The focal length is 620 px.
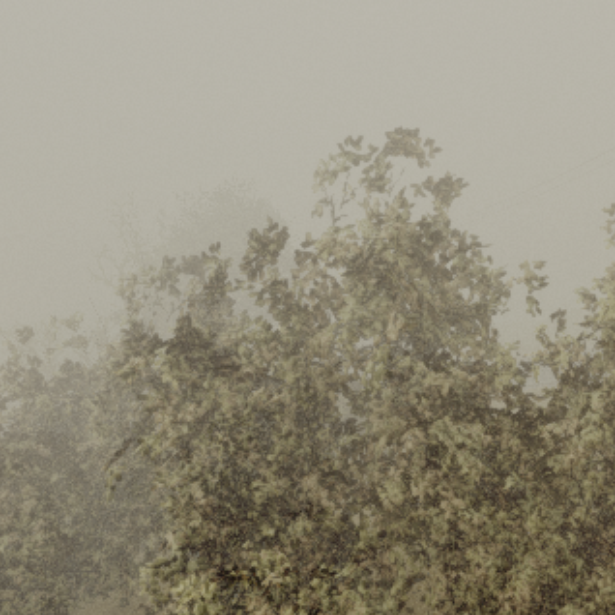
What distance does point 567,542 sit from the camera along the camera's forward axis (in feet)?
22.9

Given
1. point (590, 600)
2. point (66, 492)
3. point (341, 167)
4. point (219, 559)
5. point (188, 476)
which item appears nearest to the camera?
point (590, 600)

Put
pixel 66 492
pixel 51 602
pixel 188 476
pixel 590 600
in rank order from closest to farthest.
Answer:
pixel 590 600
pixel 188 476
pixel 51 602
pixel 66 492

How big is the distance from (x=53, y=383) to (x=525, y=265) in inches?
520

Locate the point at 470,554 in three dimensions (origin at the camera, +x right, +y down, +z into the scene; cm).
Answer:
(191, 282, 701)

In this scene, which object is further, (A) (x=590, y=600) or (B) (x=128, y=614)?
(B) (x=128, y=614)

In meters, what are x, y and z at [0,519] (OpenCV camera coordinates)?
(-5.30, 3.74, 12.18)

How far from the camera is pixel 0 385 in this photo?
15.8 m

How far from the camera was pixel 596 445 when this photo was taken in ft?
22.7

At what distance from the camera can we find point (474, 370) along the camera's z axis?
28.2 feet

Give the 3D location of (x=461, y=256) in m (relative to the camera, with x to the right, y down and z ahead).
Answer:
(2.06, -0.67, 7.91)

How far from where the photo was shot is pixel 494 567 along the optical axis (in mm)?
6933

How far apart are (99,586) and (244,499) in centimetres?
747

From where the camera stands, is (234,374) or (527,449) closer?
(527,449)

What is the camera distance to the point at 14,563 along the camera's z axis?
1257cm

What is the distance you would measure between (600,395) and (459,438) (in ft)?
5.90

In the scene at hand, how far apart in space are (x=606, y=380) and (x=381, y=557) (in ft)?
12.7

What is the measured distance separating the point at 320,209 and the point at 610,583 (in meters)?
6.37

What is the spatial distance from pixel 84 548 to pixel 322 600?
9.98m

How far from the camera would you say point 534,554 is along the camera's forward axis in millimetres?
7019

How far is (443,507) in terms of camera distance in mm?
6868

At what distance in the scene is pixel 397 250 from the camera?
8.44m

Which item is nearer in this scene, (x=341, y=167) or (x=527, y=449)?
(x=527, y=449)
